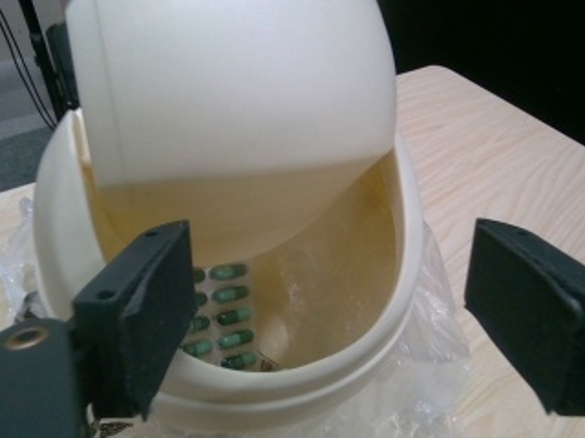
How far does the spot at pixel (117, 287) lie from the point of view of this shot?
67 mm
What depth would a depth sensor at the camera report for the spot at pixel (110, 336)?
63 mm
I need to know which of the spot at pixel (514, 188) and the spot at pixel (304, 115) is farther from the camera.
The spot at pixel (514, 188)
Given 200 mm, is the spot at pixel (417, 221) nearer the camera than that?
Yes
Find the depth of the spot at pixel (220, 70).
97 mm
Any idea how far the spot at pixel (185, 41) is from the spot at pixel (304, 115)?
34 mm
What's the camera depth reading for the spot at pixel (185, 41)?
95 mm
